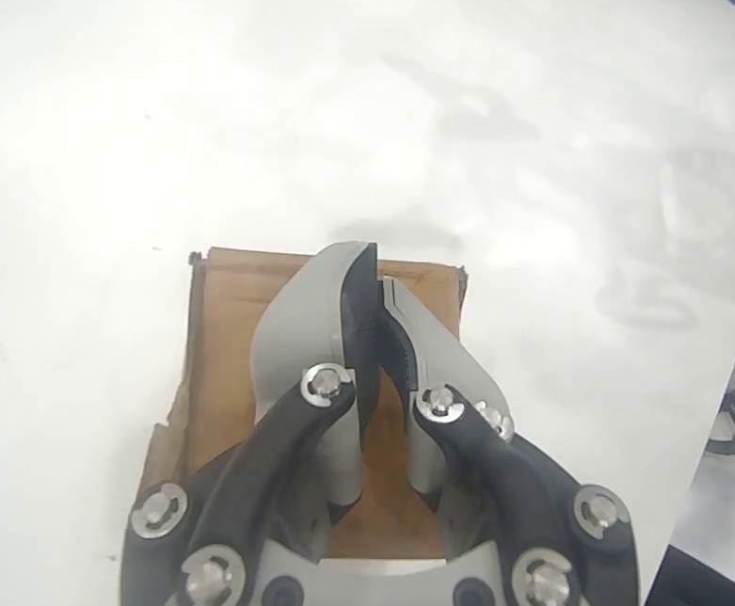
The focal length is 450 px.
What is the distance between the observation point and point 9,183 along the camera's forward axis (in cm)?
21.6

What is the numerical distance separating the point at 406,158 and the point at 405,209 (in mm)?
32

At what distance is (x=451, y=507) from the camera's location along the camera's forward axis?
85 mm

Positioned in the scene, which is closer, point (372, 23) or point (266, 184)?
point (266, 184)

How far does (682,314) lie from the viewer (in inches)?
9.49

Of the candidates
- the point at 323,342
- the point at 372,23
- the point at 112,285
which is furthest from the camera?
the point at 372,23

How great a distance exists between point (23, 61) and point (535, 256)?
30.1cm

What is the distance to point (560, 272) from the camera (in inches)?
9.38

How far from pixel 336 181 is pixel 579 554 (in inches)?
8.10

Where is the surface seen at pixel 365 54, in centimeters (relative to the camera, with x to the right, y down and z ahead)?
(-0.1, -15.3, 26.9)

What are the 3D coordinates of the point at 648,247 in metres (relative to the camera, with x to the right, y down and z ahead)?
(0.163, -0.032, 0.251)

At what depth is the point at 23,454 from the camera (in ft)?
0.59

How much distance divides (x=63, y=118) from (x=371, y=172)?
16.4cm

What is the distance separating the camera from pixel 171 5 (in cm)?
26.4

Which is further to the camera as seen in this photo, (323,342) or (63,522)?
(63,522)

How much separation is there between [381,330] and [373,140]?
16.8 centimetres

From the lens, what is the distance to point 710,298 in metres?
0.25

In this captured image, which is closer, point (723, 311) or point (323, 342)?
point (323, 342)

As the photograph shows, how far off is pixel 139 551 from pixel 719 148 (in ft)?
1.24

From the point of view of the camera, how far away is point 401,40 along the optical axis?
0.907ft

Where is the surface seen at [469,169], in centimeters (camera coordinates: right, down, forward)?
(5.8, -7.6, 25.2)

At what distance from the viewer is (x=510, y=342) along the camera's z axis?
222 millimetres

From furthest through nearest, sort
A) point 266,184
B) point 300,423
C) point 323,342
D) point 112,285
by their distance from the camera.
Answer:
point 266,184
point 112,285
point 323,342
point 300,423
